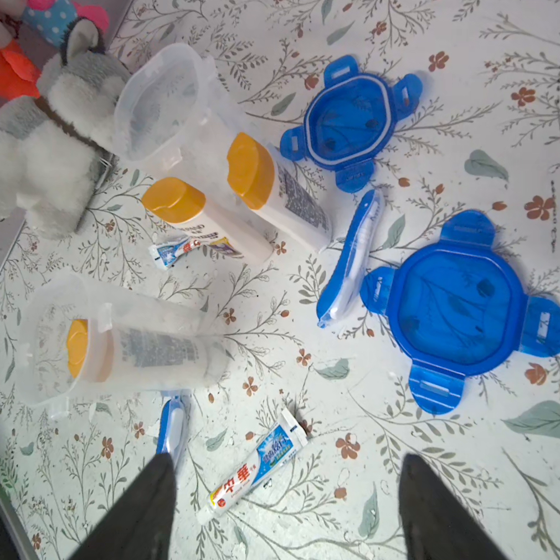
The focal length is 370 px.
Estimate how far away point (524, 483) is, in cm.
21.8
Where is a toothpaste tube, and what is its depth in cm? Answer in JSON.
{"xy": [275, 451], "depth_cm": 28.6}
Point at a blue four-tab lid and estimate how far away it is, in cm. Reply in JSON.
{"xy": [455, 303], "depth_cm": 25.5}
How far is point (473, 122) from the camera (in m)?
0.283
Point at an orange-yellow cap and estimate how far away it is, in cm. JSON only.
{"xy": [252, 171], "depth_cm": 21.8}
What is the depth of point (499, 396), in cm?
23.4
